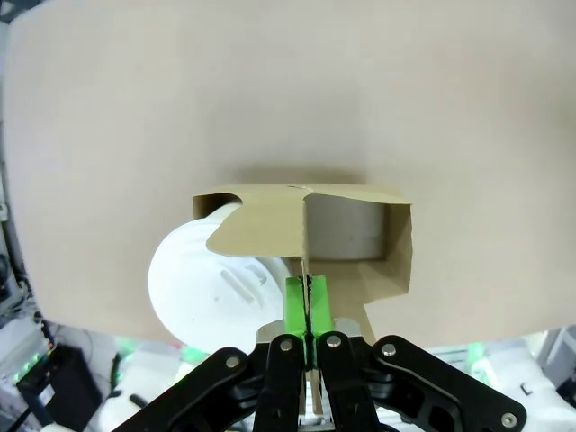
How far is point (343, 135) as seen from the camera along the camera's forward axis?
0.390m

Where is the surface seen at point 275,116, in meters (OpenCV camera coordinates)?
(-0.015, -0.129, 0.390)

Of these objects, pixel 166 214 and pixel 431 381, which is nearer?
pixel 431 381

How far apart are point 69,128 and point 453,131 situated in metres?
0.554

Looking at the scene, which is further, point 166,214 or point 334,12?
point 166,214

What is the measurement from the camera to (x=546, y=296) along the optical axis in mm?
425

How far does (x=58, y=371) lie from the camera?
1.396 meters

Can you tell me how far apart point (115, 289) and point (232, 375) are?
47.6cm

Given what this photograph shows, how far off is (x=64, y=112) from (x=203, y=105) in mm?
243

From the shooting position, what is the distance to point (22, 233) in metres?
0.472

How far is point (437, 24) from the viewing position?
0.337 meters

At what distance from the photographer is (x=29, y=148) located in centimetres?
42.6

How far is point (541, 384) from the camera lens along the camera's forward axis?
18.81 inches

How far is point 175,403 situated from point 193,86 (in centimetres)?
39.1

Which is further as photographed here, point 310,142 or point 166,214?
point 166,214

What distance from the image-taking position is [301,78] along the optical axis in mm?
374

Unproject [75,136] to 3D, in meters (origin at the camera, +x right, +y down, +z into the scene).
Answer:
(-0.327, -0.130, 0.415)
